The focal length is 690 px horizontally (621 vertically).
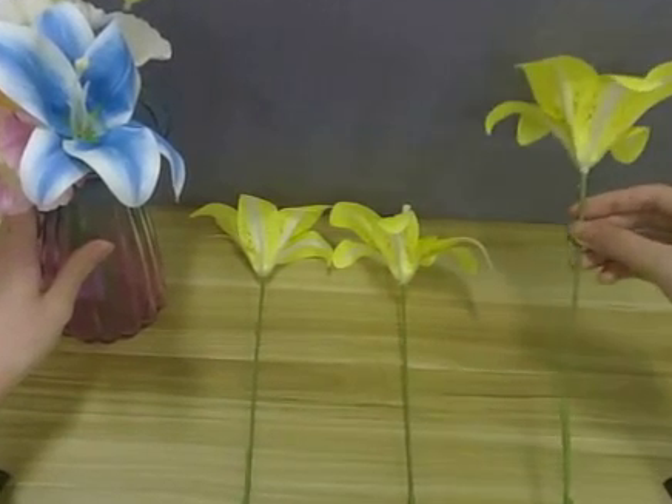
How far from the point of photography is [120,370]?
0.522 metres

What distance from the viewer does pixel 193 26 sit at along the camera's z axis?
3.951 feet

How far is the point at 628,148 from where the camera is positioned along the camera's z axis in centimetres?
55.5

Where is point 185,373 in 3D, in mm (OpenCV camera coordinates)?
(-116, 106, 531)

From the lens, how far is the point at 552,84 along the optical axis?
49.4 centimetres

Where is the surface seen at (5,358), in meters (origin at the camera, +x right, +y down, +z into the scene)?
(-0.190, 0.069, 0.373)

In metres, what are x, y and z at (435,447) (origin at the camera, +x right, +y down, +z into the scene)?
(0.072, 0.161, 0.541)

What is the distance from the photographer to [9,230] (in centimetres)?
40.8

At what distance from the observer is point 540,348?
2.064ft

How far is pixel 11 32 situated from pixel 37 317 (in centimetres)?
18.8

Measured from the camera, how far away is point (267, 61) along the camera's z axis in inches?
50.08

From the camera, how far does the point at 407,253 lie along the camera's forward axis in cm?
58.8

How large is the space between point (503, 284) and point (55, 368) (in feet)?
1.307

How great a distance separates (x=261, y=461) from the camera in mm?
499

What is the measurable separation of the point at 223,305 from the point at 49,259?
0.169 meters

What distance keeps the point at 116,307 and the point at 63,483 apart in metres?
0.145
